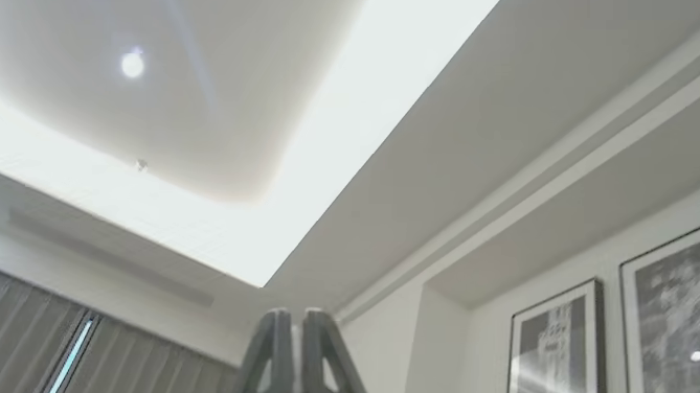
delta depth the surface at column 28, row 91 vs the surface at column 579, row 229? Reply in plain English. Answer: By about 0.45 meters.
Let me know the depth of the surface at column 186, row 277. Reply in plain English. Answer: About 3.40 meters from the camera.
the surface at column 212, row 299 further than 5 meters from cam Answer: no
Please compute the straight-line distance between the surface at column 579, row 229 and the surface at column 28, row 91. Reply in plain English. Answer: approx 2.55 meters
As seen in the photo, which lies farther from the camera: the surface at column 131, row 315 or the surface at column 338, row 191? Reply in plain English. Answer: The surface at column 131, row 315 is deeper.
What is the depth value of the surface at column 110, row 138? Reply in plain English. Answer: The camera is 2.59 meters from the surface at column 110, row 138.
What is the true 3D distance from the surface at column 186, row 277 to the surface at column 131, row 315? Reply in plain English. Answer: The distance is about 0.55 meters.
